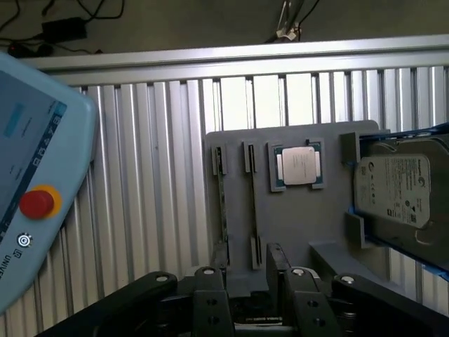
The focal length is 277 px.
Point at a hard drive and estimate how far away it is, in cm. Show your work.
Position in the image: (396, 189)
Endpoints: (401, 132), (401, 251)
Apparent size = 251 - 132 = 119 px
Physical size: about 10.7 cm
Distance from the camera = focal length * physical size / apparent size = 277 * 10.7 / 119 = 24.9 cm
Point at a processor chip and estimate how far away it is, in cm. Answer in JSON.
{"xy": [300, 166], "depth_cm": 31.5}
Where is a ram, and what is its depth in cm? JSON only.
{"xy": [252, 204], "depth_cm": 32.8}
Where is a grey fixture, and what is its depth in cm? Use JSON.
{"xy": [294, 225], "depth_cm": 33.2}
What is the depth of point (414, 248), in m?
0.230
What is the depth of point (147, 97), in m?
0.337
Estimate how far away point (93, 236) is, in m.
0.343
